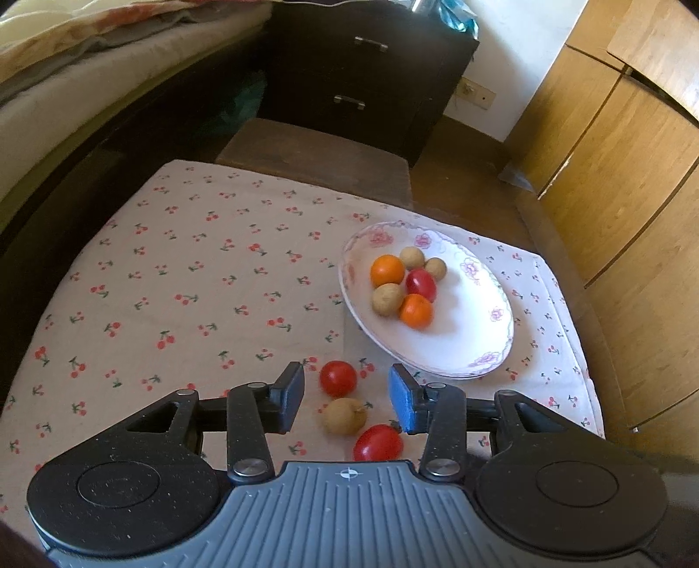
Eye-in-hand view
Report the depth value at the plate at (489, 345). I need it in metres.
0.291
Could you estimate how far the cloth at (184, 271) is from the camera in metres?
0.261
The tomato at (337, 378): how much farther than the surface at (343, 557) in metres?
0.188
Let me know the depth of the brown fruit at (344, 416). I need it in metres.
0.206
